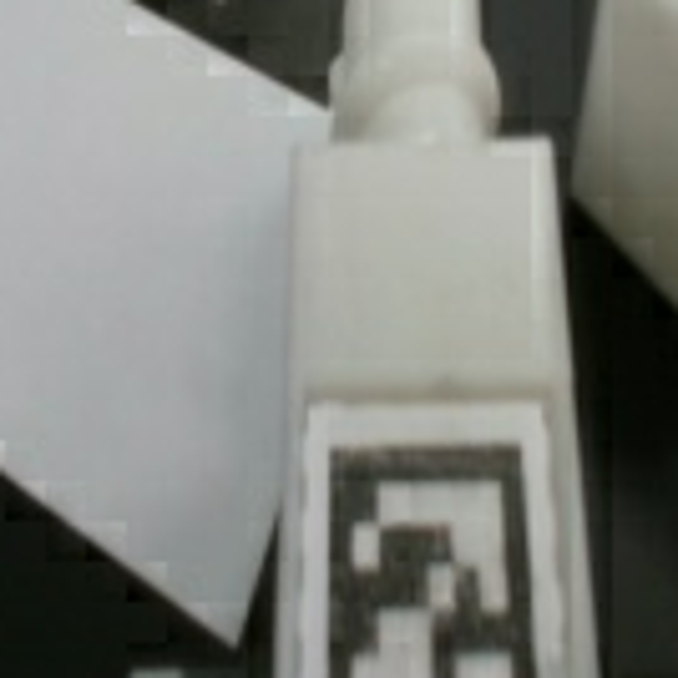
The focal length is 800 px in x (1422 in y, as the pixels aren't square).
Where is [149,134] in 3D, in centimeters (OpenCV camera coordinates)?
(-3.2, -2.0, 13.7)

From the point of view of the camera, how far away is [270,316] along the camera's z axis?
4.90 inches

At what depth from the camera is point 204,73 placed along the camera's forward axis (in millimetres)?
140

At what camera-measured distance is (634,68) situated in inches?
4.02

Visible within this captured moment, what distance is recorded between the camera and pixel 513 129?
129 millimetres

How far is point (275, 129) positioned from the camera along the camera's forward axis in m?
0.13

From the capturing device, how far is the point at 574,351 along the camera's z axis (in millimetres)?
117

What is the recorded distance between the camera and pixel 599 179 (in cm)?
11.6

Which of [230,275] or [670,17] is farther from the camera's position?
[230,275]

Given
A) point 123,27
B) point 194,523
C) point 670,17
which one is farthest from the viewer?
point 123,27

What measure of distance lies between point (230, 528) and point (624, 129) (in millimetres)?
64

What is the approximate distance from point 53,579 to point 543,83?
8.7cm

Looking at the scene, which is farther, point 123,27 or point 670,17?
point 123,27

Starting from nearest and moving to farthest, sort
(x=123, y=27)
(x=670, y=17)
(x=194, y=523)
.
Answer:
(x=670, y=17)
(x=194, y=523)
(x=123, y=27)

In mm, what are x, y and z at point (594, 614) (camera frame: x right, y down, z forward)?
(34, 21, 106)

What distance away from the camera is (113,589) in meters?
0.12

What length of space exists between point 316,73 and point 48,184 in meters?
0.05

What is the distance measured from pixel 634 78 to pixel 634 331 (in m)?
0.02

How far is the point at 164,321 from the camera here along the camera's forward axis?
4.97 inches

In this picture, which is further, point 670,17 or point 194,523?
point 194,523

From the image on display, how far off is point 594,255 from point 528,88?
0.02 m

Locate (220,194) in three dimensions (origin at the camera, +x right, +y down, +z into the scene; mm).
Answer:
(-19, -13, 132)

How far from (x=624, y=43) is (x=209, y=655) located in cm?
7.2
